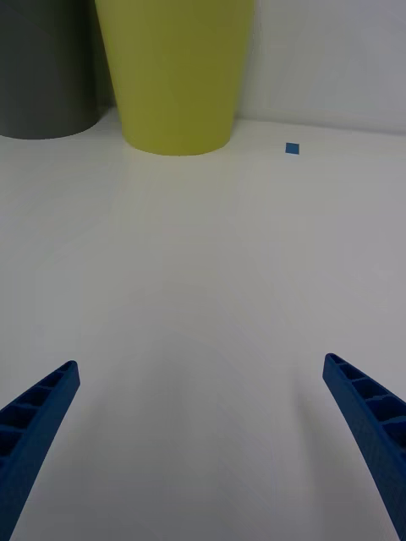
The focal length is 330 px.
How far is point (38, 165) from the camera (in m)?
0.404
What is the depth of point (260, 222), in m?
0.331
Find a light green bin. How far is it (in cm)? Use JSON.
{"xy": [178, 71], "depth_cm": 36.5}
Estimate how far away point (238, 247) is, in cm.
30.0
